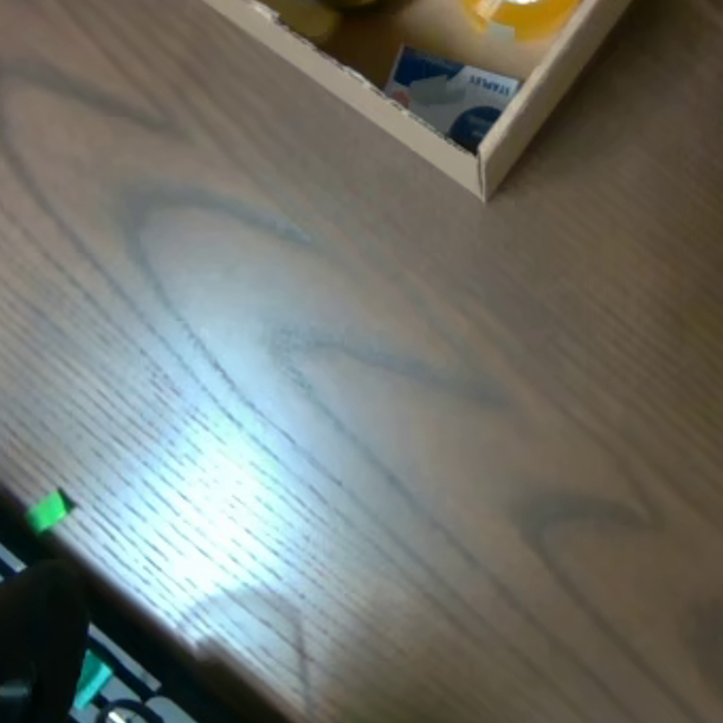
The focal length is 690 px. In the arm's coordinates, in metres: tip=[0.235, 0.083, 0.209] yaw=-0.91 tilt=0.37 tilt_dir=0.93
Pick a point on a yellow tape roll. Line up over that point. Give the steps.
Yellow tape roll: at (536, 20)
Where the gripper would land: (457, 401)
Error right in the image ≈ 0.030 m
Error up in the image ≈ 0.159 m
Image right, in the arm's axes = (cos(yaw), sin(yaw)) = (cos(-0.91), sin(-0.91)) = (0.614, -0.790)
Image up, in the arm's axes = (-sin(yaw), cos(yaw)) = (0.790, 0.614)
Move = error right · image right + error up · image up = 0.030 · (0.614, -0.790) + 0.159 · (0.790, 0.614) = (0.144, 0.074) m
New position = tip + move = (0.235, 0.083) + (0.144, 0.074) = (0.379, 0.157) m
Length of the move = √(0.144² + 0.074²) = 0.162 m
Lined up already (within 0.02 m)? 0.162 ≥ 0.02, so no
